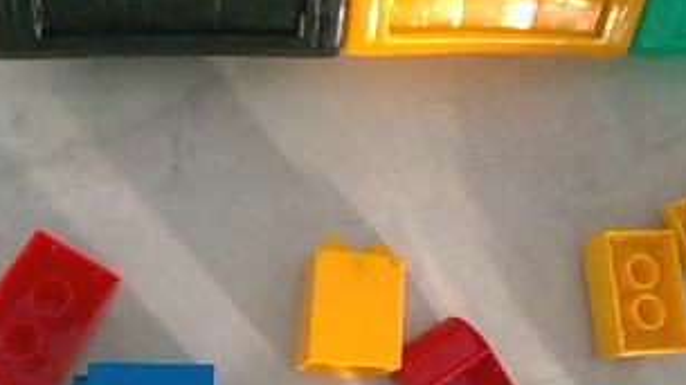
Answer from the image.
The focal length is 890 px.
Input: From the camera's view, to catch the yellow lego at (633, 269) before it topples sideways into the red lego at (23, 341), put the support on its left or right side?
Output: left
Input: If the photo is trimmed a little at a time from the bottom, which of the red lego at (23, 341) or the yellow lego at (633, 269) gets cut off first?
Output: the red lego
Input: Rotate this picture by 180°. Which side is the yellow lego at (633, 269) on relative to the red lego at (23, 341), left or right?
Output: left
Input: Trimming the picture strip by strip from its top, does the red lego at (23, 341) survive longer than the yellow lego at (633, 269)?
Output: yes
